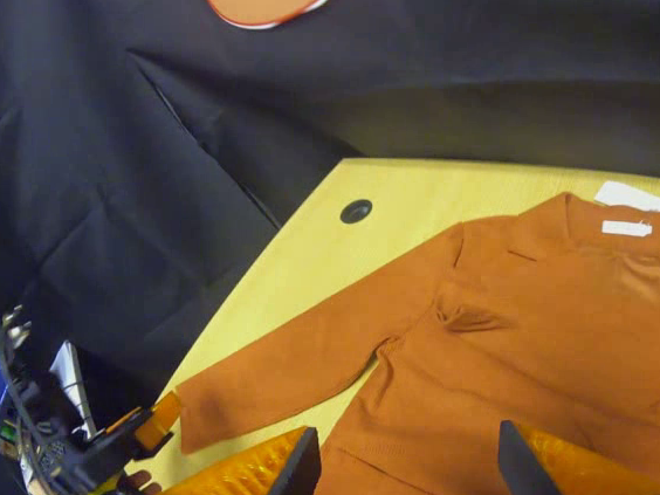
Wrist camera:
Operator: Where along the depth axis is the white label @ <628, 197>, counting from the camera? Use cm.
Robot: About 35.3 cm
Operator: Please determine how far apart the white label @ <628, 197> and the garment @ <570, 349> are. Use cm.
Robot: About 26.1 cm
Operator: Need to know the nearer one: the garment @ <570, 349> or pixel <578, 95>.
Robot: The garment @ <570, 349>
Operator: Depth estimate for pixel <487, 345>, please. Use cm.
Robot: About 30.6 cm
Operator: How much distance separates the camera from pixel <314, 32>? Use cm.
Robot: About 42.1 cm
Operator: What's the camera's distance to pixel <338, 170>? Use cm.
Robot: About 75.5 cm
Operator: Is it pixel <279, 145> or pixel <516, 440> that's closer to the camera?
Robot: Pixel <516, 440>
